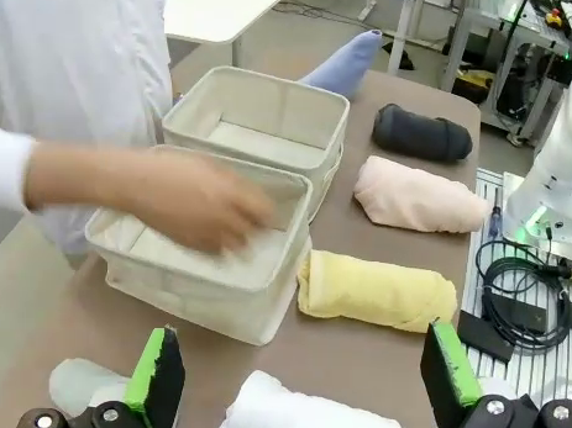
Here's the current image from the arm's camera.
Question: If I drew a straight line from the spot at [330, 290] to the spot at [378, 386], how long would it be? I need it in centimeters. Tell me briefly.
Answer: Between the spot at [330, 290] and the spot at [378, 386], the distance is 15.4cm.

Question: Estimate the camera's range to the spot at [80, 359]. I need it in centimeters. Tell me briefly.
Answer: The camera is separated from the spot at [80, 359] by 55.5cm.

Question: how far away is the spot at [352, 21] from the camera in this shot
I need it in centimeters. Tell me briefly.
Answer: The spot at [352, 21] appears at a camera distance of 344.6cm.

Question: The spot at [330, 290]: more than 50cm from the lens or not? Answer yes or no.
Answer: Yes

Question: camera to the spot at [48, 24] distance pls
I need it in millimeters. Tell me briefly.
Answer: The camera sees the spot at [48, 24] at a depth of 491mm.

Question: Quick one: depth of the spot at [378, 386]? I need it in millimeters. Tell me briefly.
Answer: The depth of the spot at [378, 386] is 585mm.

